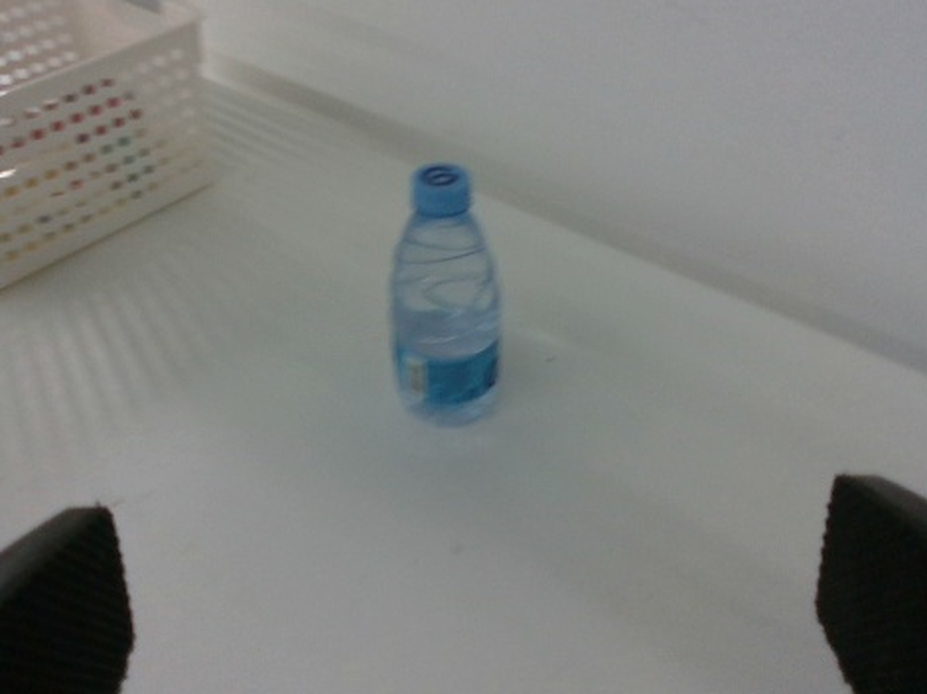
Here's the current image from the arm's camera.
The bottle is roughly 6.3 cm across.
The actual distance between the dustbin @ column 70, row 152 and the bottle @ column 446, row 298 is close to 33.3 cm.
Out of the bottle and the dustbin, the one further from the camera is the dustbin.
